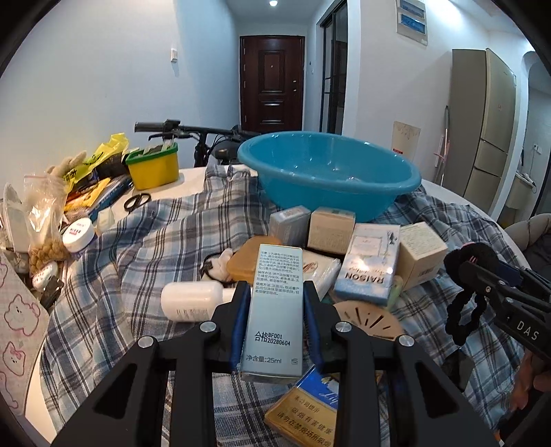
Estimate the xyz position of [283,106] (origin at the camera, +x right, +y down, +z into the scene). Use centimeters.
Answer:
(16.8, -237.3, 348.5)

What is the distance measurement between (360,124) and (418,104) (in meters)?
0.603

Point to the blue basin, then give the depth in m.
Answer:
[327,171], 0.491 m

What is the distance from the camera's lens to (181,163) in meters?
1.220

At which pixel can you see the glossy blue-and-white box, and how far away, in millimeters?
[370, 264], 193 millimeters

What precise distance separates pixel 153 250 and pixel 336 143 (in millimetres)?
463

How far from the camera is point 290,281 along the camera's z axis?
0.365 ft

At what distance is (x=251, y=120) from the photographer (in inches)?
143.30

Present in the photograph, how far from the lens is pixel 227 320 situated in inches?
3.26

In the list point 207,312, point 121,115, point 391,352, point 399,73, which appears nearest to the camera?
point 391,352

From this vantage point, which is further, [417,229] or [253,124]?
[253,124]

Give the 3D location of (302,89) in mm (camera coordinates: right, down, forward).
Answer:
(517, -2651, 3260)

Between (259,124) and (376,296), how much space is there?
13.569 feet

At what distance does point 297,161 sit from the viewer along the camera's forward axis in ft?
1.604

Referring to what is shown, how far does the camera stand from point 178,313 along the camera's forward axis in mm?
169

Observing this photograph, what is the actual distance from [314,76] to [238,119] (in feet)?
5.006

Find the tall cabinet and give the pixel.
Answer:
(482, 127)

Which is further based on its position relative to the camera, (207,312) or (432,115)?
(432,115)

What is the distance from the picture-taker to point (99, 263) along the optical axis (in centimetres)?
22.6

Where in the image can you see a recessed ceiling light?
[273,3]

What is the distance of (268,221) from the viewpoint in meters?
0.327
